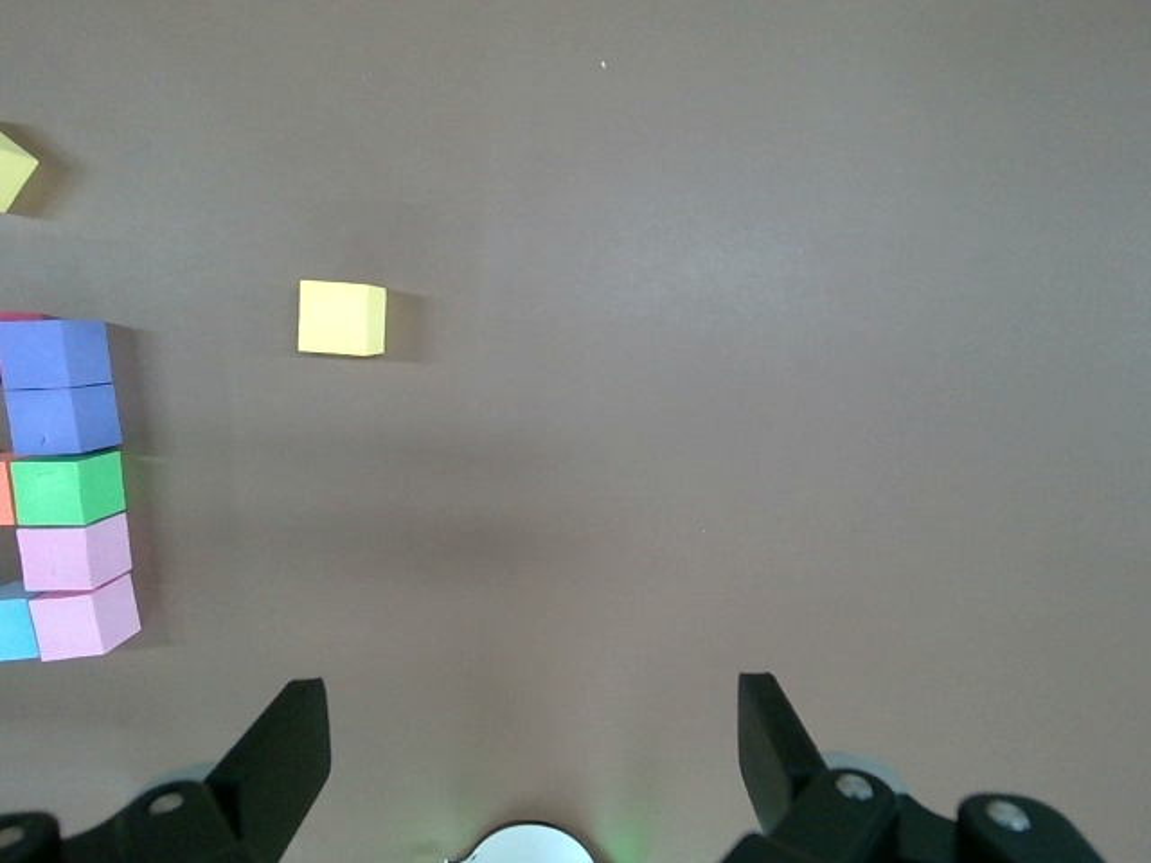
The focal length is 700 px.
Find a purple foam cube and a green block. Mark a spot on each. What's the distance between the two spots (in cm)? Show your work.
Purple foam cube: at (94, 621), depth ≈ 64.7 cm
Green block: at (69, 489), depth ≈ 63.0 cm
Difference across the image ≈ 12.5 cm
Depth difference = 64.7 - 63.0 = 1.7 cm
Straight-line distance = √(difference across the image² + depth difference²) = √(12.5² + 1.7²) = 12.6 cm
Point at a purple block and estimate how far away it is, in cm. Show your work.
Position in the image: (62, 558)
Edge pixels: (71, 527), (80, 590)
Size in pixels = √((80 - 71)² + (590 - 527)²) = 64 px
Actual size ≈ 6.0 cm
Depth = focal length × actual size / size in pixels = 700 × 6.0 / 64 = 65.6 cm
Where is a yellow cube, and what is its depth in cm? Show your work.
Position in the image: (342, 315)
Edge pixels: (299, 316), (383, 320)
Size in pixels = √((383 - 299)² + (320 - 316)²) = 84 px
Actual size ≈ 7.2 cm
Depth = focal length × actual size / size in pixels = 700 × 7.2 / 84 = 60.0 cm
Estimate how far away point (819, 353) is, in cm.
67.3
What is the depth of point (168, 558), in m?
0.702
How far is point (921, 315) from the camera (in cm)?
66.7
